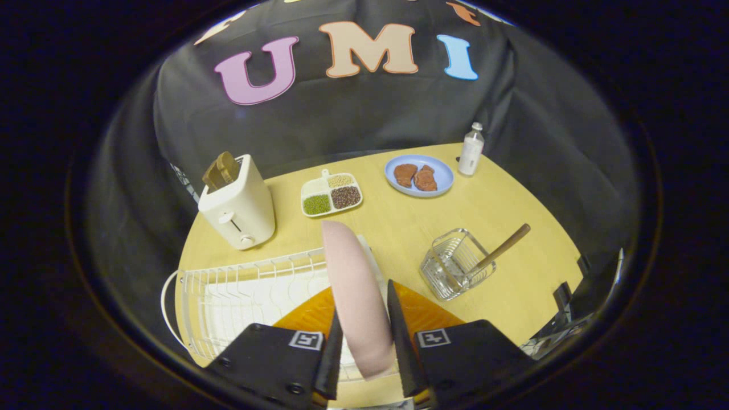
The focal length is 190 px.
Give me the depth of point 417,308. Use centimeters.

9.6 centimeters

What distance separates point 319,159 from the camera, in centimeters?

72.6 centimeters

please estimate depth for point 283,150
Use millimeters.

642 millimeters

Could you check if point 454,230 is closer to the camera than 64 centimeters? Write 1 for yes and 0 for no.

1

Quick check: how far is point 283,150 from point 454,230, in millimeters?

675 millimeters

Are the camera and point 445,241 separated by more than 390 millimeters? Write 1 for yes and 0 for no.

0

